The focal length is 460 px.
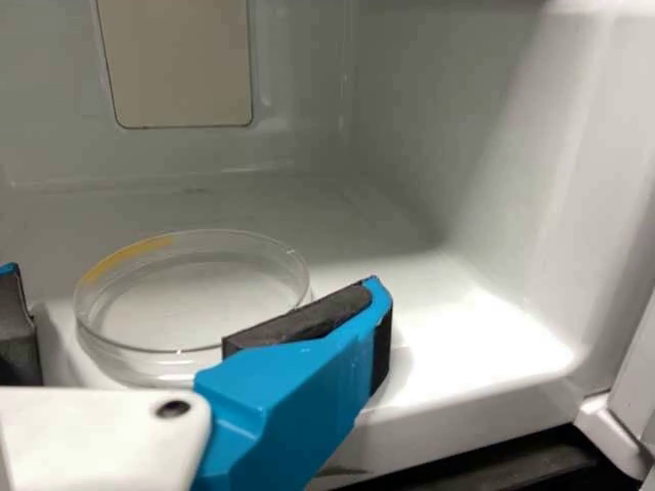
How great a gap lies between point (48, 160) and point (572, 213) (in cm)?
36.5

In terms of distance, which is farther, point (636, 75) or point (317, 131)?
point (317, 131)

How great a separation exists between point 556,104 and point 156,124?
0.301 metres

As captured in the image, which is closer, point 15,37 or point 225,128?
point 15,37

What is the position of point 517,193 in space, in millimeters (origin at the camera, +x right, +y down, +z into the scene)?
(99, -25, 237)

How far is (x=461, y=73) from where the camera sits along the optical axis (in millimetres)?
275

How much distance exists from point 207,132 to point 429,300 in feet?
0.836

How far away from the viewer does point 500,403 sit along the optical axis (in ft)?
0.660

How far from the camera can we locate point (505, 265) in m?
0.250

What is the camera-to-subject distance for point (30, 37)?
32.1 cm

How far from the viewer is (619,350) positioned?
0.205m

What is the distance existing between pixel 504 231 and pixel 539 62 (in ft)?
0.279

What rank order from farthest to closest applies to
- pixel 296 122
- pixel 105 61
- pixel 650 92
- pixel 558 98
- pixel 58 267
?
pixel 296 122 > pixel 105 61 > pixel 58 267 > pixel 558 98 > pixel 650 92

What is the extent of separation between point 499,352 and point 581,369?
3.9 cm

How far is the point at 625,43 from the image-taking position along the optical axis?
0.557ft

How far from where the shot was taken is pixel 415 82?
0.326 m

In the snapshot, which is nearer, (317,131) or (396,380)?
(396,380)

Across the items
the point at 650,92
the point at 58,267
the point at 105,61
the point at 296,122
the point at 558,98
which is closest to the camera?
the point at 650,92

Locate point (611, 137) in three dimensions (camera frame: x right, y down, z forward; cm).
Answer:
(11.1, -4.1, 17.9)

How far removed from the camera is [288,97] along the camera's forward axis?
0.413m

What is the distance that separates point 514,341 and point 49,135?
35.4cm

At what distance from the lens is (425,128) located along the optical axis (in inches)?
12.64

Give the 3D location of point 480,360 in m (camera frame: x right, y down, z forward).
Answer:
(0.070, 0.053, 0.206)
